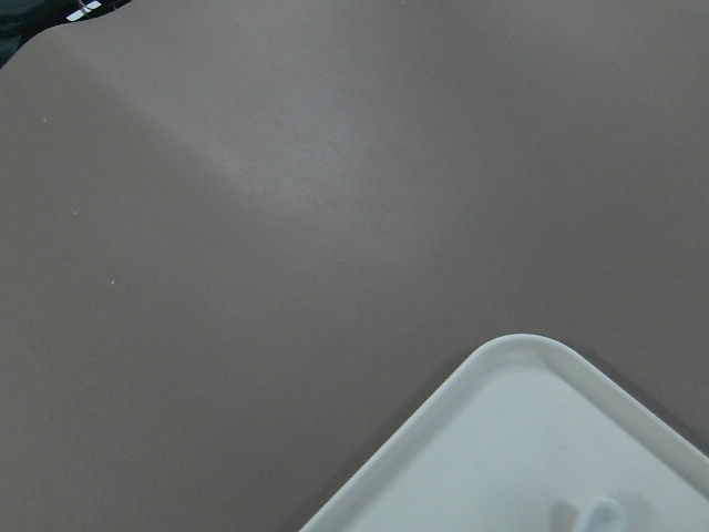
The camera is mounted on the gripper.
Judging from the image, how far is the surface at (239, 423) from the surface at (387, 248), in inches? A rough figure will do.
My estimate is 5 in.
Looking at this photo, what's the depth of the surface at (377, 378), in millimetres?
I'd estimate 247 mm.
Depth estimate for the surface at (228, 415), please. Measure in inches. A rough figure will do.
It's about 10 in away.
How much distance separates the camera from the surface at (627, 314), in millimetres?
257 mm from the camera.
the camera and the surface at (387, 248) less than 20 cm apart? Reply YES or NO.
NO.
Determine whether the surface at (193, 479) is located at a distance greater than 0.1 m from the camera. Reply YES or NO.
YES.
